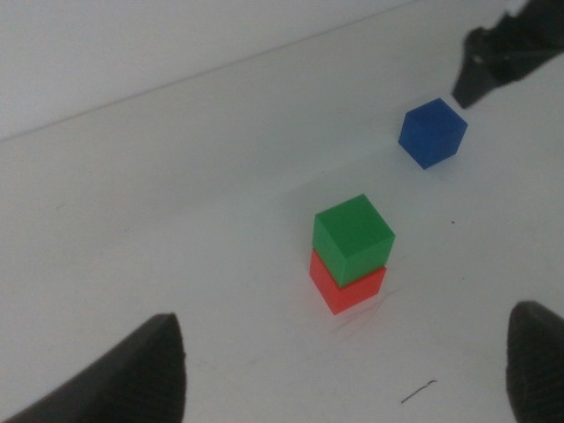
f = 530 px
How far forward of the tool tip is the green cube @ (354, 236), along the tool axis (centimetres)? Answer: 30.2 cm.
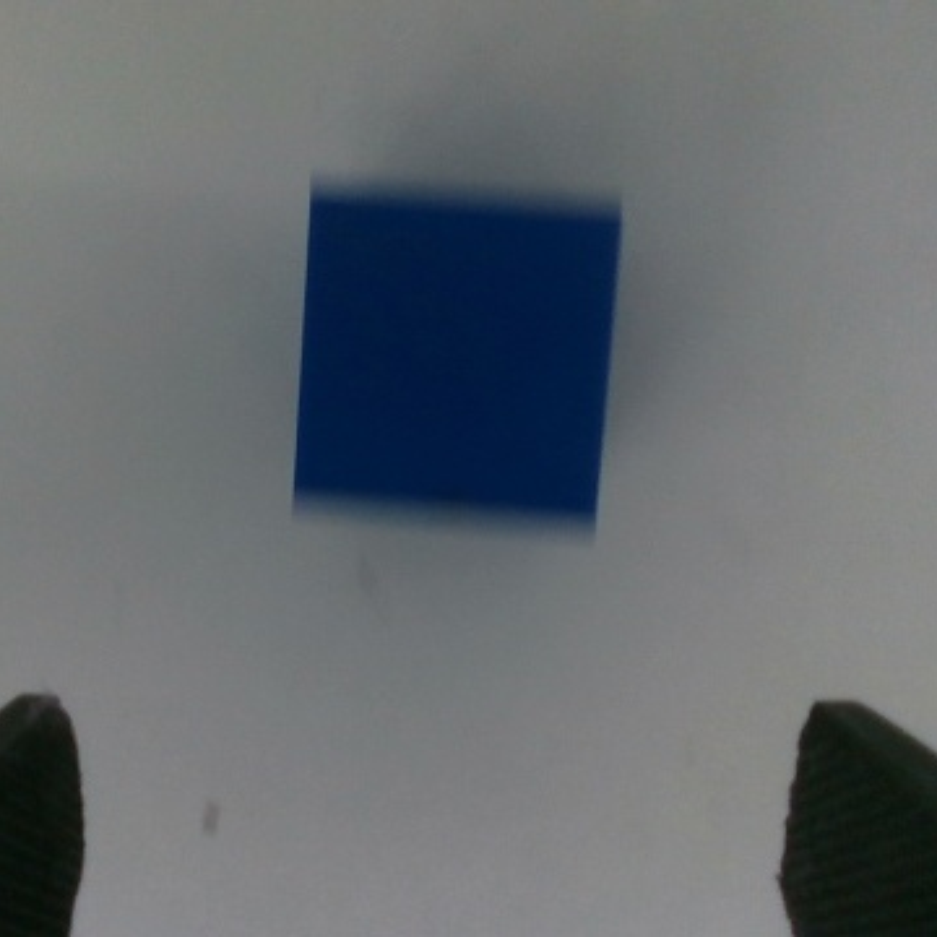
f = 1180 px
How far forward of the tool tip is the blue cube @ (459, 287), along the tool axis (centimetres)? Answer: 9.0 cm.
